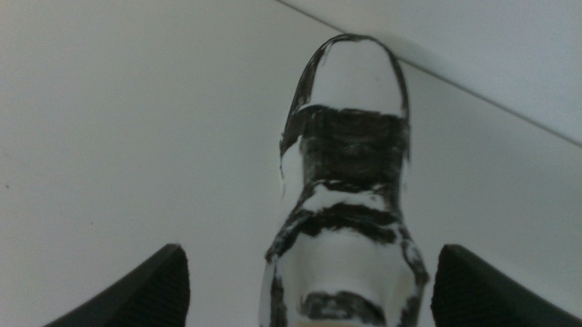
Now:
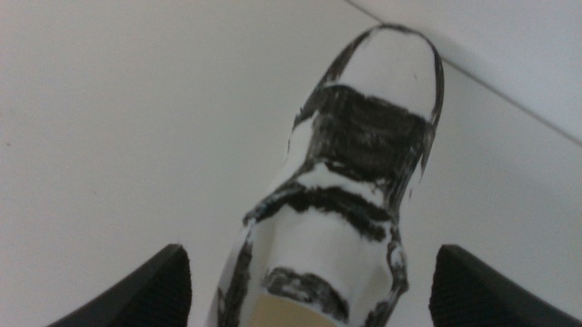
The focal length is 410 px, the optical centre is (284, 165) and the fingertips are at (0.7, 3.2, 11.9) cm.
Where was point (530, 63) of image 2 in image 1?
[480, 54]
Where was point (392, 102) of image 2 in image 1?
[364, 109]
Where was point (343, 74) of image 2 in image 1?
[312, 95]
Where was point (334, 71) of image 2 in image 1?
[303, 93]
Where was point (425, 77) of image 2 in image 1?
[386, 78]
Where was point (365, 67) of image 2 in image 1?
[330, 83]
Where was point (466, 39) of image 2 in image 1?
[418, 38]
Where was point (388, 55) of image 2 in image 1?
[348, 66]
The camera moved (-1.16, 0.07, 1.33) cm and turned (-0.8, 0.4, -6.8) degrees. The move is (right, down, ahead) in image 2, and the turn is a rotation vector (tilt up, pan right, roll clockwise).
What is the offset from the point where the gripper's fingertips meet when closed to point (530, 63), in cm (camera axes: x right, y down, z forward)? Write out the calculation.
Same point in image 1: (480, 54)
Lens distortion: small
Without the rotation = (480, 54) rotated by (0.8, -0.4, 6.8) degrees = (489, 72)
Shift in x = 489 − 530 = -41 px
Pixels from centre = 489 − 284 = 205 px
Depth = (focal length × move right − pixels from centre × move ahead) ÷ shift = (410 × (-1.16) − 205 × 1.33) ÷ (-41) = (-475.6 − 272.65) ÷ (-41) = -748.25 ÷ (-41) = 18.2 cm
Right of the camera = (x − centre x) × depth ÷ focal length = (530 − 284) × 18.2 ÷ 410 = 10.9 cm
Down from the camera = (y − centre y) × depth ÷ focal length = (63 − 165) × 18.2 ÷ 410 = -4.5 cm
Offset = (right, down, depth) − fingertips = (10.9, -4.5, 18.2) − (0.7, 3.2, 11.9) = (10.2, -7.7, 6.3) cm
Would the fingertips close on that exact spot? no
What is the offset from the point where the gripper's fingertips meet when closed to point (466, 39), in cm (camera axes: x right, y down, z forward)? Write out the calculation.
Same point in image 1: (418, 38)
Lens distortion: small
Without the rotation = (418, 38) rotated by (0.8, -0.4, 6.8) degrees = (430, 49)
Shift in x = 430 − 466 = -36 px
Pixels from centre = 430 − 284 = 146 px
Depth = (focal length × move right − pixels from centre × move ahead) ÷ shift = (410 × (-1.16) − 146 × 1.33) ÷ (-36) = (-475.6 − 194.18) ÷ (-36) = -669.78 ÷ (-36) = 18.6 cm
Right of the camera = (x − centre x) × depth ÷ focal length = (466 − 284) × 18.6 ÷ 410 = 8.3 cm
Down from the camera = (y − centre y) × depth ÷ focal length = (39 − 165) × 18.6 ÷ 410 = -5.7 cm
Offset = (right, down, depth) − fingertips = (8.3, -5.7, 18.6) − (0.7, 3.2, 11.9) = (7.6, -8.9, 6.7) cm
Would the fingertips close on that exact spot? no
